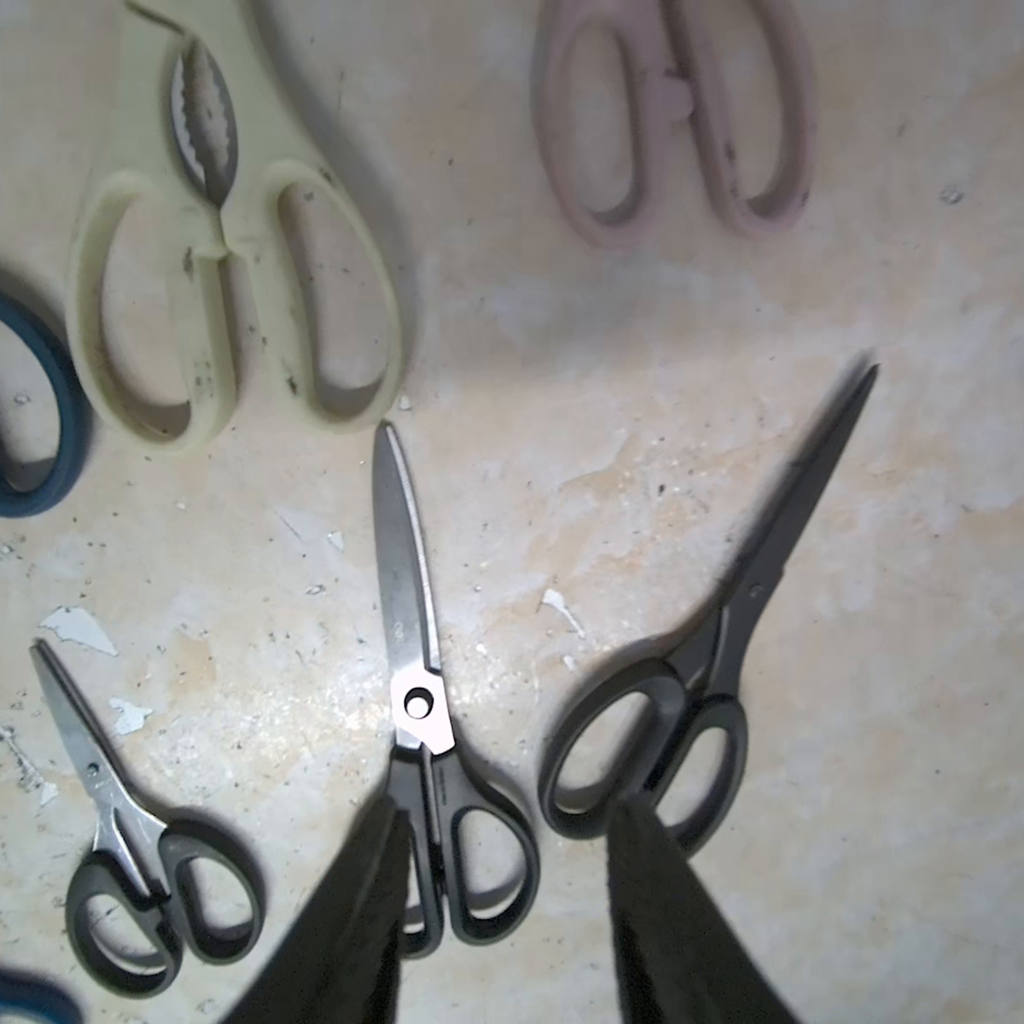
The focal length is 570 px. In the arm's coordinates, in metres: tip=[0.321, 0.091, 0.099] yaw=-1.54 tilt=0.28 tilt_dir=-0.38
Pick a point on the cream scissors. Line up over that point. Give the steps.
Cream scissors: pixel (217, 249)
Spot straight below the gripper: (457, 608)
Error right in the picture ≈ -0.062 m
Error up in the picture ≈ 0.098 m
Picture right, in the arm's axes = (cos(yaw), sin(yaw)) = (cos(-1.54), sin(-1.54)) = (0.031, -1.000)
Picture up, in the arm's axes = (-sin(yaw), cos(yaw)) = (1.000, 0.031)
Move = error right * picture right + error up * picture up = -0.062 * (0.031, -1.000) + 0.098 * (1.000, 0.031) = (0.096, 0.065) m
New position = tip + move = (0.321, 0.091) + (0.096, 0.065) = (0.417, 0.156) m
Distance to move = sqrt(0.096^2 + 0.065^2) = 0.116 m
Lined up to begin with (within 0.02 m)? 0.116 >= 0.02, so no
